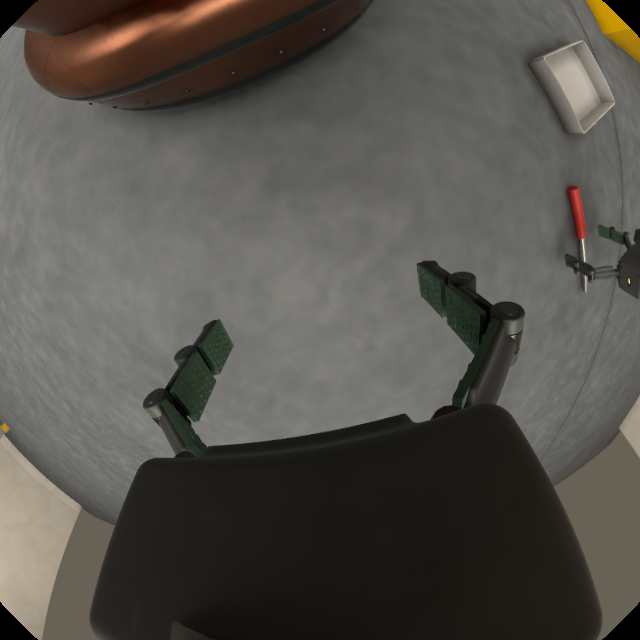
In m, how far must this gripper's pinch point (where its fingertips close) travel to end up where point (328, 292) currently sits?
0.233

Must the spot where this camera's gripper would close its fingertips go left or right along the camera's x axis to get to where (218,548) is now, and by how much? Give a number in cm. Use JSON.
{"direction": "left", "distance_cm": 1.6}

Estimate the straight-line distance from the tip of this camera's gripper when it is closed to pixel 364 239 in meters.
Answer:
0.229

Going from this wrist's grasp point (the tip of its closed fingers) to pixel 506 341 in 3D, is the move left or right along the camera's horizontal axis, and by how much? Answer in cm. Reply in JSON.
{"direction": "right", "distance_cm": 7.3}

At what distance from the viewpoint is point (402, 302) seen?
41.0 centimetres

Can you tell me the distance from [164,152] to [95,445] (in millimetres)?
1125

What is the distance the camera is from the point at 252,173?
31.0 cm

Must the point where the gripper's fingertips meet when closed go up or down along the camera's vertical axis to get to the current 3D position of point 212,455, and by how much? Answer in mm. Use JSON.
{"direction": "down", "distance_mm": 42}

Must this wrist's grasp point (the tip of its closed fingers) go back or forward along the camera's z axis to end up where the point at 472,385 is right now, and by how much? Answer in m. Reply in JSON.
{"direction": "back", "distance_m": 0.105}

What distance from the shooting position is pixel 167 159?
0.287 metres

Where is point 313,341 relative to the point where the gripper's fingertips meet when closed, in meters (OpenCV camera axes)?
(-0.010, 0.046, 0.273)

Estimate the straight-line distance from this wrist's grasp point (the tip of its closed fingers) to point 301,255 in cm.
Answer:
22.0

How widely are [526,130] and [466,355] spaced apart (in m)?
0.458

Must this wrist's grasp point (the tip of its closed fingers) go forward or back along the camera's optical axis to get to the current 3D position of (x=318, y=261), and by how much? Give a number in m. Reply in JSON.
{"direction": "forward", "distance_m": 0.206}

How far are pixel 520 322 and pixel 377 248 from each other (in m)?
0.306

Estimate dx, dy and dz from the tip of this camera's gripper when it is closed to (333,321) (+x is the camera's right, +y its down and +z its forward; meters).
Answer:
(0.023, 0.011, 0.255)

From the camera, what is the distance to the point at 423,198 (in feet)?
1.079

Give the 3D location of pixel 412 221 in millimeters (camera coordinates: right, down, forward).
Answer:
(137, -146, 346)

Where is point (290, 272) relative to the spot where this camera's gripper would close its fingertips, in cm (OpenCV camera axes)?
(-4.4, -6.3, 21.3)

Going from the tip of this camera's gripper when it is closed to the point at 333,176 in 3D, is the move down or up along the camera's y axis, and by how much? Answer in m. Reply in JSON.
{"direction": "up", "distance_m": 0.189}
